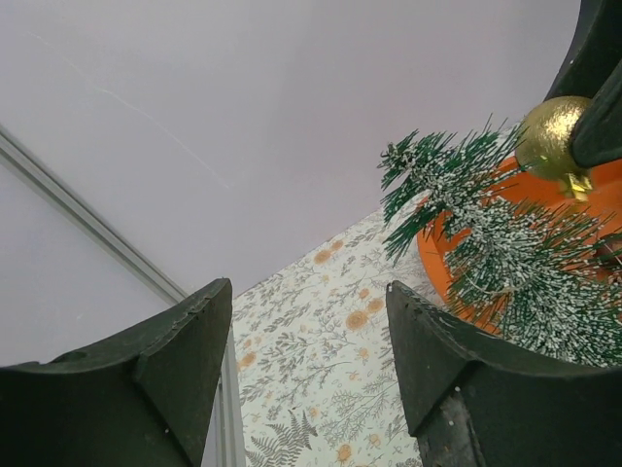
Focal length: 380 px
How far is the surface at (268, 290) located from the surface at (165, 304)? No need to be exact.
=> 212 millimetres
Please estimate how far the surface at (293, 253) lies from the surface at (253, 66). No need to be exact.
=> 390 millimetres
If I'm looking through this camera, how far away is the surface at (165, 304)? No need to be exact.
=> 771 millimetres
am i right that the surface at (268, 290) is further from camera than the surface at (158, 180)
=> yes
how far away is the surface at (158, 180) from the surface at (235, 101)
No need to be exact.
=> 198 millimetres
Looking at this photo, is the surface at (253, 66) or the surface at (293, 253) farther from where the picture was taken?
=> the surface at (293, 253)
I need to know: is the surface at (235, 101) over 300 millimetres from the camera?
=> yes
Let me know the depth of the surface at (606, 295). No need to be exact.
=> 156 millimetres
